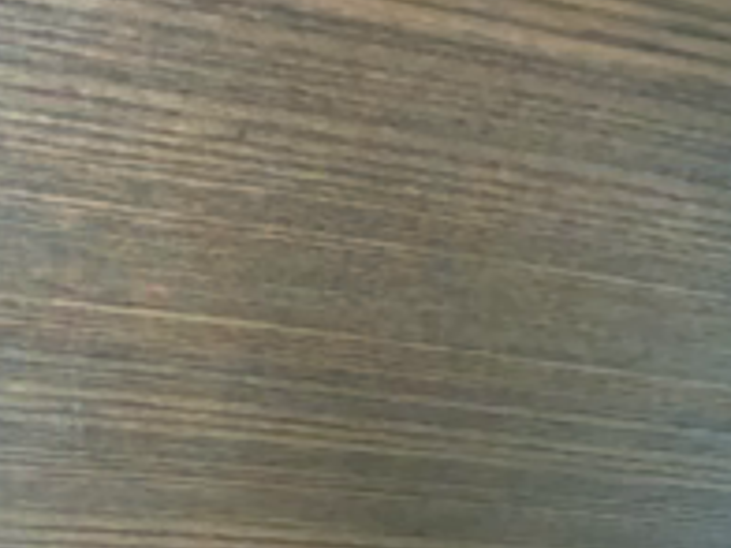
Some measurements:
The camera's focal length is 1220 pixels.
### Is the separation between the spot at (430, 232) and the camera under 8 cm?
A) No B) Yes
A)

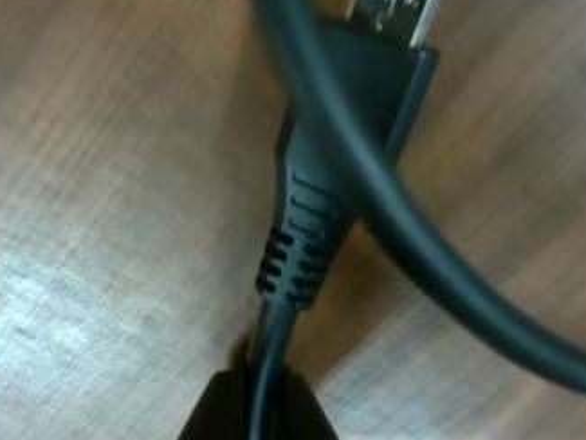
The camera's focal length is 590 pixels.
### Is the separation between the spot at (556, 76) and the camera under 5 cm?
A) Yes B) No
B)

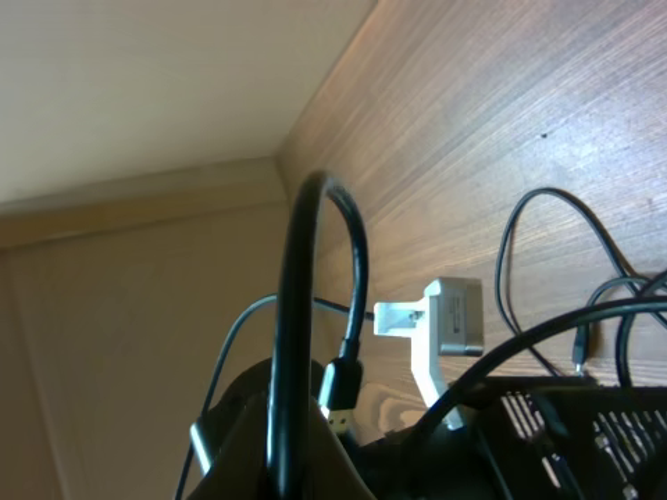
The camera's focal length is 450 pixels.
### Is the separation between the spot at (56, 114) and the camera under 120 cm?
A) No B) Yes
B)

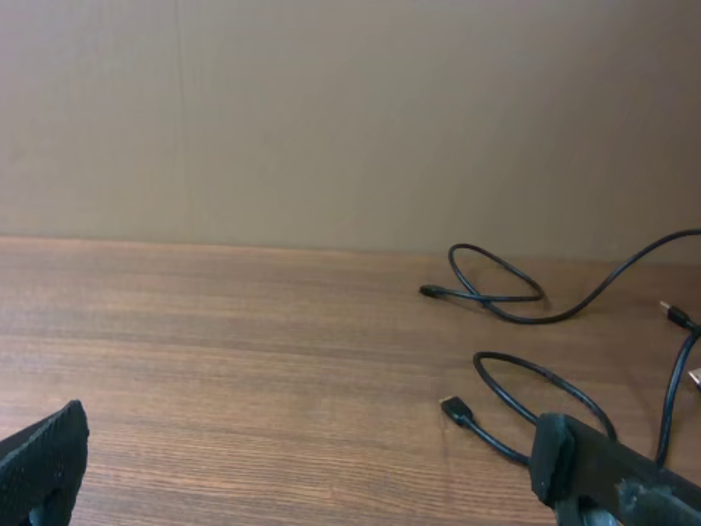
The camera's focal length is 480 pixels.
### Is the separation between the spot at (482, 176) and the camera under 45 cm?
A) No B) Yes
A)

